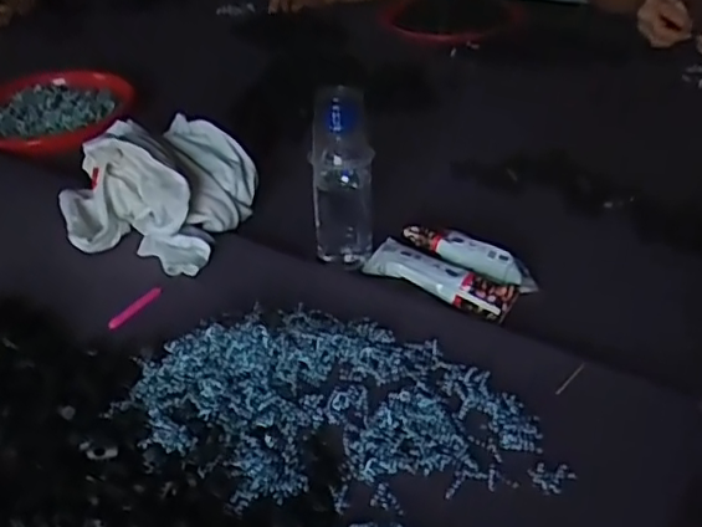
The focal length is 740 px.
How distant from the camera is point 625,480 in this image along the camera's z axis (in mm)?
594

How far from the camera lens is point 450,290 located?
0.724 meters

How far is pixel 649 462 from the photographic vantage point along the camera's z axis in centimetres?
59.4

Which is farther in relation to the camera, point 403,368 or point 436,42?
point 436,42

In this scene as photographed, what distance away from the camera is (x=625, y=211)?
0.842 m

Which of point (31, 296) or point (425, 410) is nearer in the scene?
point (425, 410)

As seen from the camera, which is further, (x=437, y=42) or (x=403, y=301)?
(x=437, y=42)

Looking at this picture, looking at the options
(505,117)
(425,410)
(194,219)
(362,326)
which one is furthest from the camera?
(505,117)

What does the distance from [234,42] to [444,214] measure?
33.80 inches

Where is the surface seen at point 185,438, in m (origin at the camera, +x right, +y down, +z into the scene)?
(-0.121, 0.128, 0.536)

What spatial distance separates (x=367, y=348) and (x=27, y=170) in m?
0.526

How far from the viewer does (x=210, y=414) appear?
1.883ft

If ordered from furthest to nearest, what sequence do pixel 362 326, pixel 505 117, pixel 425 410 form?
pixel 505 117 > pixel 362 326 > pixel 425 410

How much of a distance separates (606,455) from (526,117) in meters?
0.694

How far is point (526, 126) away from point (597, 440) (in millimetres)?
702

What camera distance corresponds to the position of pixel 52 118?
1.078 metres

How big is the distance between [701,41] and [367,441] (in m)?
0.908

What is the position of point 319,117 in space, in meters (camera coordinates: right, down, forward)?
(-0.030, -0.138, 0.699)

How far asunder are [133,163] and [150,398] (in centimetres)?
29.7

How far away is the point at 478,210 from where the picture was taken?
0.877m

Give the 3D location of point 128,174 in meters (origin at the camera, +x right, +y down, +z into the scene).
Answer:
(-0.237, -0.095, 0.779)

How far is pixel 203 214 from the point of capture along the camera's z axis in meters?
0.786

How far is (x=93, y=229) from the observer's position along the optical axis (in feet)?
2.624
